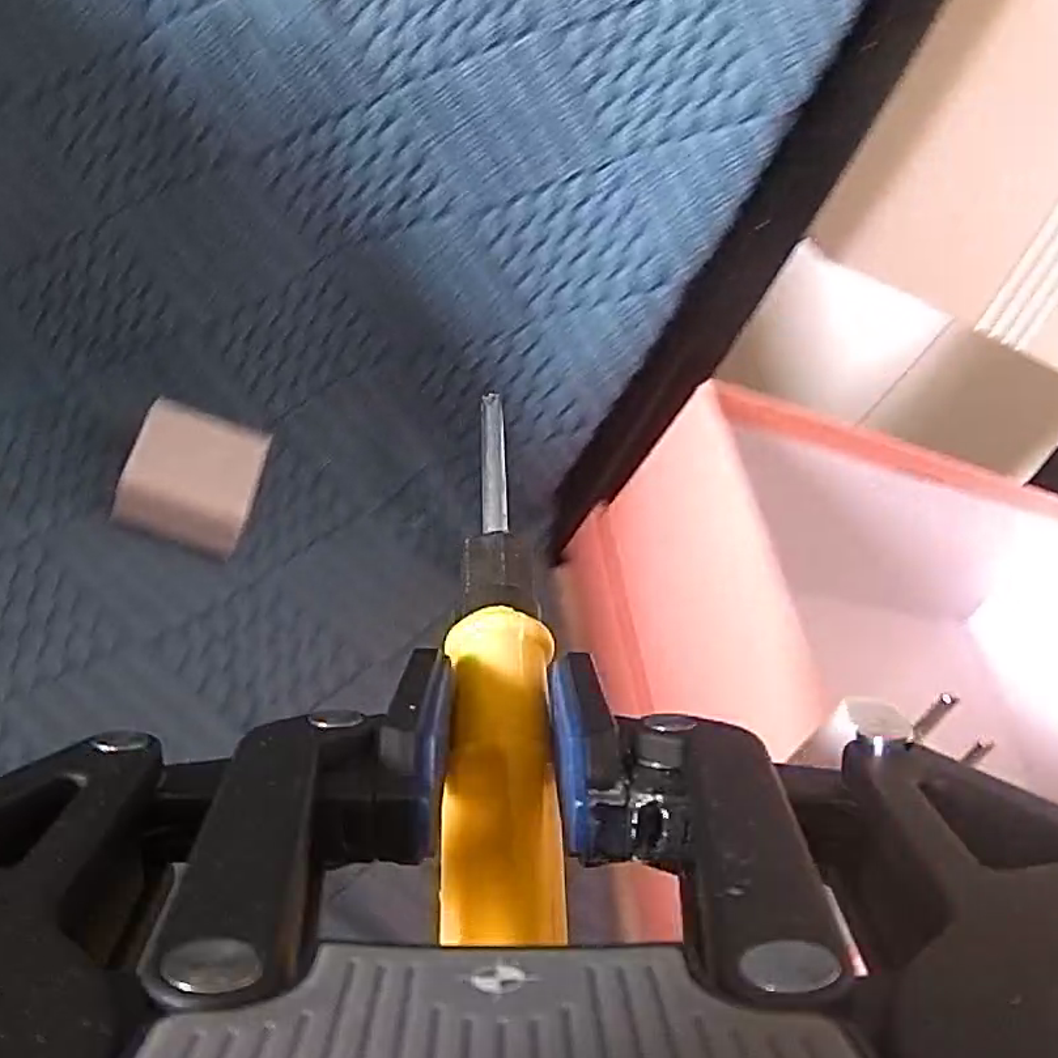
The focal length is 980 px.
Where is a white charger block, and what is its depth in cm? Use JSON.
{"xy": [188, 484], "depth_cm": 36.6}
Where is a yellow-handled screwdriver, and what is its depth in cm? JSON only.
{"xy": [501, 827], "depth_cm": 11.9}
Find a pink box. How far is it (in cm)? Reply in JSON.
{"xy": [857, 597], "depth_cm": 54.6}
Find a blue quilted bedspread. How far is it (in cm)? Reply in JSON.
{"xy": [348, 12], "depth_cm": 31.9}
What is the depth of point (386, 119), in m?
0.351
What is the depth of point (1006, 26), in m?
0.340
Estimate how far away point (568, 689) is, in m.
0.123
